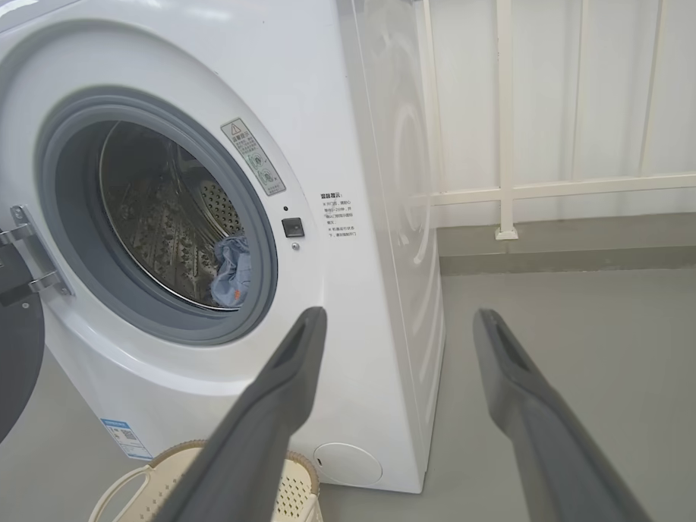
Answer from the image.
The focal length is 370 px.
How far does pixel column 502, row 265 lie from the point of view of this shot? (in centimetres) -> I'd estimate 116.3 cm.
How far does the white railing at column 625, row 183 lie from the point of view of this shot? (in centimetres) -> I'd estimate 107.9 cm.
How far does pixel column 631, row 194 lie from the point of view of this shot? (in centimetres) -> I'd estimate 117.7 cm.
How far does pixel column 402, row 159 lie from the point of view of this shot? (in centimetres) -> I'd estimate 51.5 cm.
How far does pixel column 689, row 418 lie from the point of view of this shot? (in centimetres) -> I'd estimate 55.9 cm.
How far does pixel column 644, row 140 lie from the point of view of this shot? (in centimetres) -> I'd estimate 102.7 cm.
